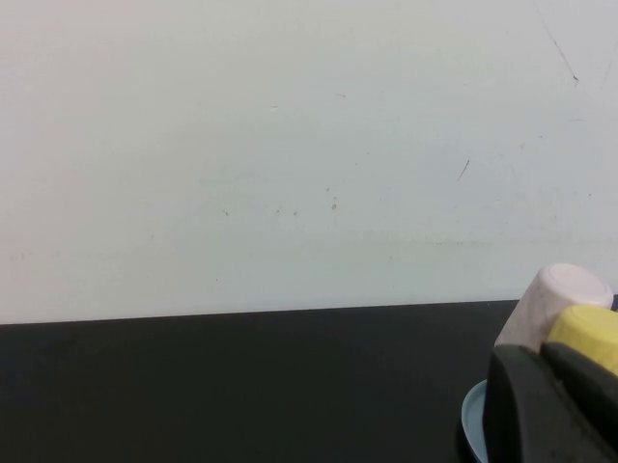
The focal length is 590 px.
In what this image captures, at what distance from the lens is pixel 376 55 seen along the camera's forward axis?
22.92 inches

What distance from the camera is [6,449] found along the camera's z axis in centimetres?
44.0

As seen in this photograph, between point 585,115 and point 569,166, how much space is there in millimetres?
63

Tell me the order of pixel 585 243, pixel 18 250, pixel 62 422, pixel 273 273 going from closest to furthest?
1. pixel 62 422
2. pixel 18 250
3. pixel 273 273
4. pixel 585 243

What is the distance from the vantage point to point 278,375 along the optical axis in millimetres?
573

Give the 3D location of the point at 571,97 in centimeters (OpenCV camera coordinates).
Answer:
(29.4, -15.8, 67.2)

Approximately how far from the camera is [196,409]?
1.678ft

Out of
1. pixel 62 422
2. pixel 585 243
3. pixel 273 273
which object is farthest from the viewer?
pixel 585 243

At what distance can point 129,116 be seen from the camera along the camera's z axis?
1.771 ft

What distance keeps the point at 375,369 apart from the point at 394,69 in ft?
1.008

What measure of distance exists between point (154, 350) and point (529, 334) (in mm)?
350

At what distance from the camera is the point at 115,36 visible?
19.93 inches

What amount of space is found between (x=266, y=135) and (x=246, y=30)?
10.1 centimetres

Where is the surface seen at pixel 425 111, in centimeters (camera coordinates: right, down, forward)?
(12.1, -13.4, 62.6)

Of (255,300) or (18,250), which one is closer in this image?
(18,250)

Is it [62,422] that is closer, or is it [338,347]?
[62,422]

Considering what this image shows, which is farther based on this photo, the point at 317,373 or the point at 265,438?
the point at 317,373

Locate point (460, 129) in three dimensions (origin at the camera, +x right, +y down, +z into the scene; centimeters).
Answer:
(16.3, -11.8, 64.8)

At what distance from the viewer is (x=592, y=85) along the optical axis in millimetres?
672

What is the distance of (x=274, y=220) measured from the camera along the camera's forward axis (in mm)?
633

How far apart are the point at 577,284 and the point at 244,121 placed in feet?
1.092

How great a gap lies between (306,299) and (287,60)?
0.910 feet

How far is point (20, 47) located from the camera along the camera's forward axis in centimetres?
48.9
